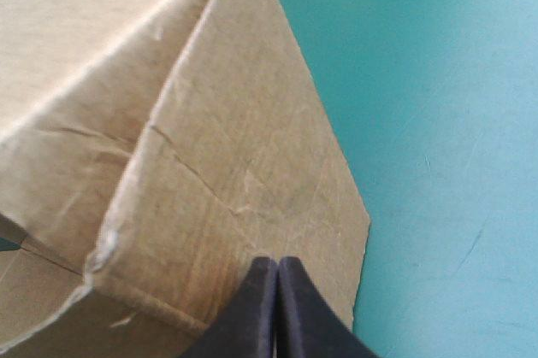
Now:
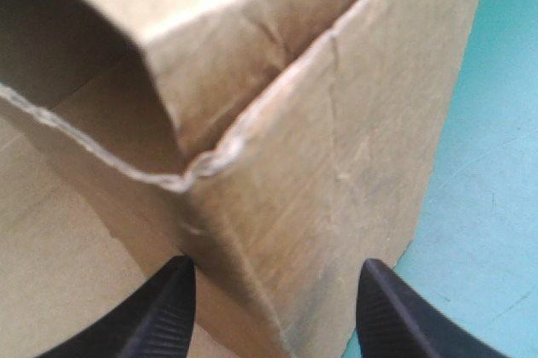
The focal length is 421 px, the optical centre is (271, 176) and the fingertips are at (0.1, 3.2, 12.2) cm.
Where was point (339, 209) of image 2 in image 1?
[256, 235]
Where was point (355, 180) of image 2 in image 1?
[259, 206]
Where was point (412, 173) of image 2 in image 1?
[325, 173]
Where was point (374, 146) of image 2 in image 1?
[260, 173]
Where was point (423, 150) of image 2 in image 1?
[323, 152]
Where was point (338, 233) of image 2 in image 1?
[270, 253]
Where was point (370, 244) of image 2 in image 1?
[319, 247]
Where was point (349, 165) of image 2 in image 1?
[242, 198]
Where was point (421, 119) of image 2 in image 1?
[297, 132]
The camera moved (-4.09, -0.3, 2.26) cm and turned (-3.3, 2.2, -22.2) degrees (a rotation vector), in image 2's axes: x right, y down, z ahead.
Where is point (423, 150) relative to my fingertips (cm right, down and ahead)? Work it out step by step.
Match in image 1: (323, 152)
Lens distortion: small
Without the rotation = (323, 152) rotated by (3.3, -2.2, 22.2) degrees = (317, 147)
Shift in x = 317 - 423 = -106 px
Pixels from centre = 317 - 271 = 46 px
Depth = (focal length · move right - pixels from centre · move ahead) / shift = (421 · (-4.09) - 46 · 2.26) / (-106) = (-1721.89 - 103.96) / (-106) = -1825.85 / (-106) = 17.2 cm
Right of the camera = (x - centre x) · depth / focal length = (423 - 271) · 17.2 / 421 = 6.2 cm
Down from the camera = (y - centre y) · depth / focal length = (150 - 176) · 17.2 / 421 = -1.1 cm
Offset = (right, down, depth) - fingertips = (6.2, -1.1, 17.2) - (0.1, 3.2, 12.2) = (6.1, -4.3, 5.0) cm
Between the fingers? no
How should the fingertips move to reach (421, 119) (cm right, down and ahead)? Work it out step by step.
Match in image 1: (297, 132)
Lens distortion: small
Without the rotation = (297, 132) rotated by (3.3, -2.2, 22.2) degrees = (301, 118)
Shift in x = 301 - 421 = -120 px
Pixels from centre = 301 - 271 = 30 px
Depth = (focal length · move right - pixels from centre · move ahead) / shift = (421 · (-4.09) - 30 · 2.26) / (-120) = (-1721.89 - 67.8) / (-120) = -1789.69 / (-120) = 14.9 cm
Right of the camera = (x - centre x) · depth / focal length = (421 - 271) · 14.9 / 421 = 5.3 cm
Down from the camera = (y - centre y) · depth / focal length = (119 - 176) · 14.9 / 421 = -2.0 cm
Offset = (right, down, depth) - fingertips = (5.3, -2.0, 14.9) - (0.1, 3.2, 12.2) = (5.2, -5.2, 2.7) cm
Between the fingers? no
